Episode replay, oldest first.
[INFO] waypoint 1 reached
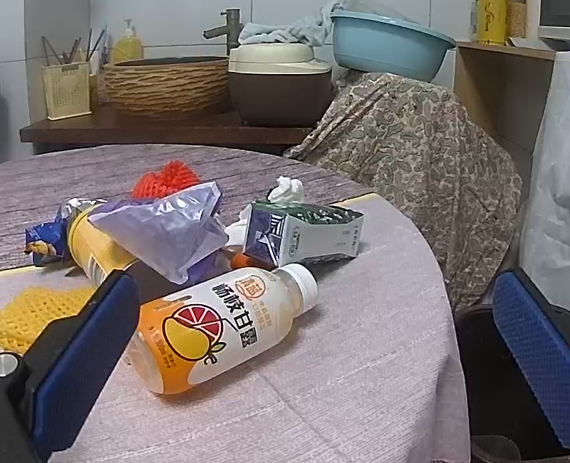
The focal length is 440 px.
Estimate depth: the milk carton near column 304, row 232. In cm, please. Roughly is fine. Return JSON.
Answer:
{"result_cm": 36}
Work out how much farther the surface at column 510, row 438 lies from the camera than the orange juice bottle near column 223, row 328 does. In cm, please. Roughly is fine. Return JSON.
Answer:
{"result_cm": 40}
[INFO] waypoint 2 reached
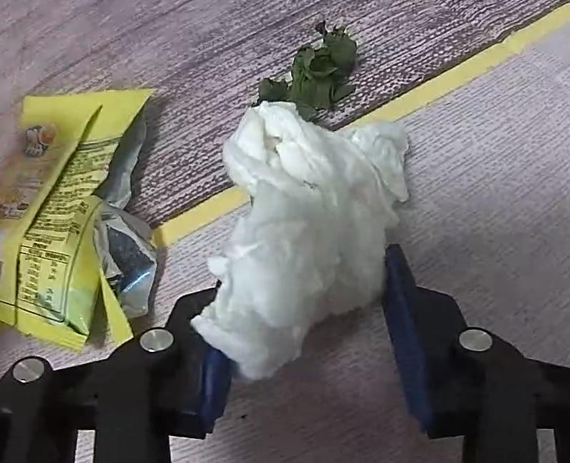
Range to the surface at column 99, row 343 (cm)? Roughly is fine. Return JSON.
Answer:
{"result_cm": 15}
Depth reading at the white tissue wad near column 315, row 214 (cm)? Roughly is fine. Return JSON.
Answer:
{"result_cm": 10}
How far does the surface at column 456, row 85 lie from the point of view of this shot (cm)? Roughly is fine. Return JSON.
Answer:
{"result_cm": 16}
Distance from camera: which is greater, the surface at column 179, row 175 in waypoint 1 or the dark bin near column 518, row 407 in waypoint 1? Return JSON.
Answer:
{"result": "dark bin near column 518, row 407 in waypoint 1"}
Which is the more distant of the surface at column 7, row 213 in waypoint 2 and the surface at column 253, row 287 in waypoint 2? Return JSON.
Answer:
{"result": "surface at column 7, row 213 in waypoint 2"}
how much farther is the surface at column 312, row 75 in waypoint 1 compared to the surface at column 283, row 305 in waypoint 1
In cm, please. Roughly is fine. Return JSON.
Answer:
{"result_cm": 61}
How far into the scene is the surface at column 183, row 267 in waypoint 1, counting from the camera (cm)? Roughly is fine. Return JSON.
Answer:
{"result_cm": 29}
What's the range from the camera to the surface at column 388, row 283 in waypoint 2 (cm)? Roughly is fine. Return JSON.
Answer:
{"result_cm": 11}
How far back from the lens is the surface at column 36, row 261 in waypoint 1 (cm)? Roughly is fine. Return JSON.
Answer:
{"result_cm": 40}
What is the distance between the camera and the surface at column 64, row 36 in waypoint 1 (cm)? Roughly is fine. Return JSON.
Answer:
{"result_cm": 115}
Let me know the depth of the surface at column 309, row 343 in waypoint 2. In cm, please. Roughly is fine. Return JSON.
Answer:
{"result_cm": 13}
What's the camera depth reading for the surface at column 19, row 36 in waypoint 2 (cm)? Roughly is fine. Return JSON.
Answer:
{"result_cm": 32}
